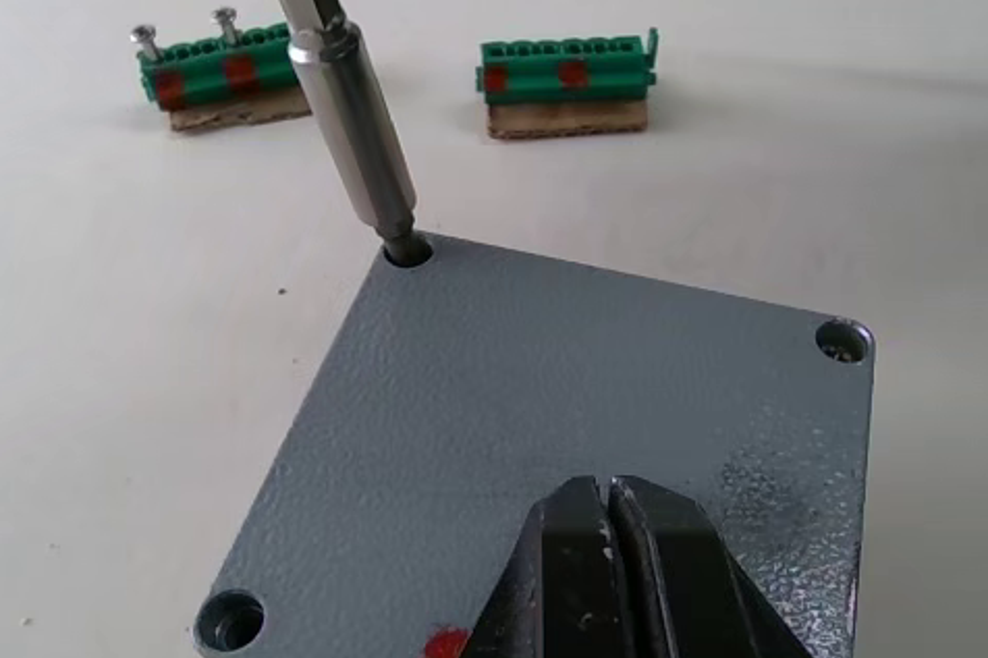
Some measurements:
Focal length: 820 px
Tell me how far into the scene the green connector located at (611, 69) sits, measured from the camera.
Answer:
about 226mm
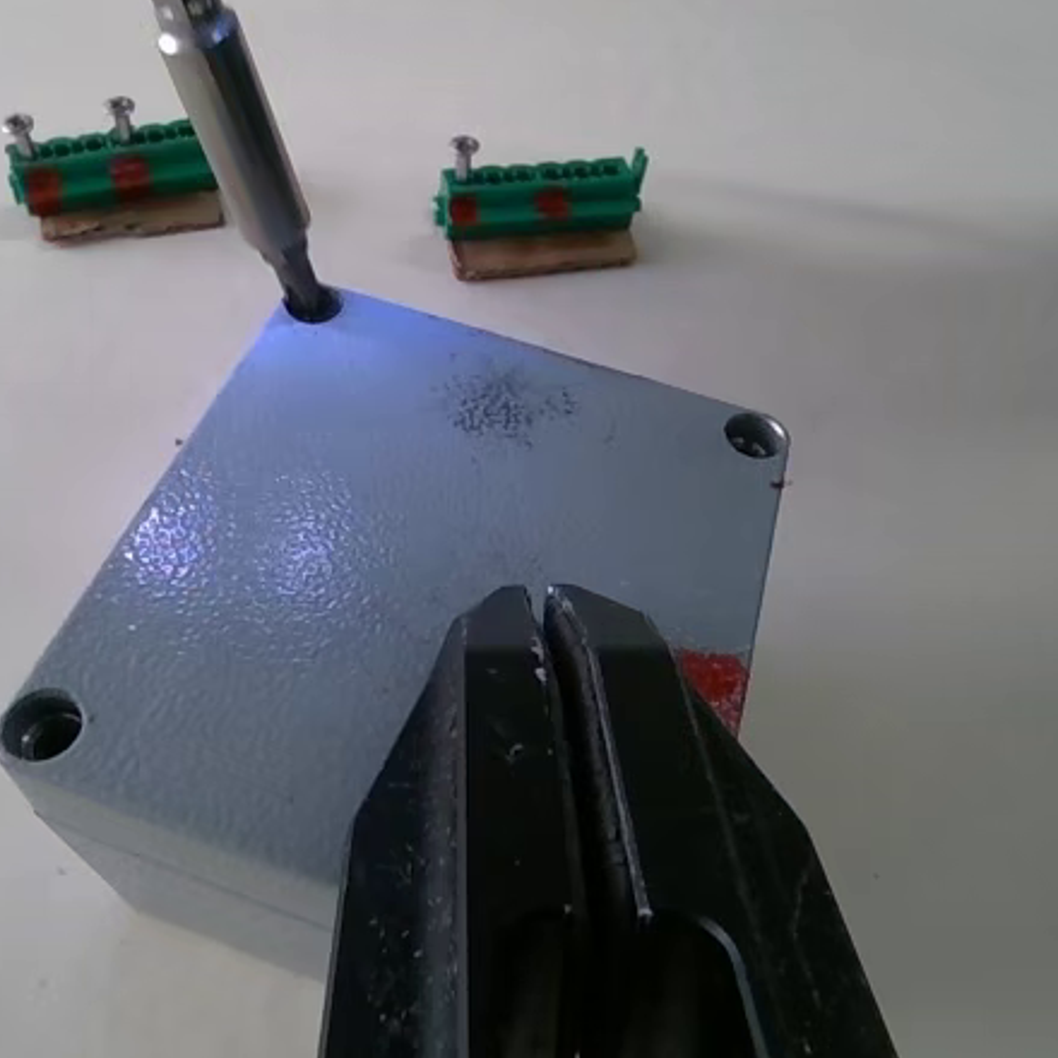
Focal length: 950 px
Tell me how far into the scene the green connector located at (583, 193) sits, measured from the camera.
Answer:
about 216mm
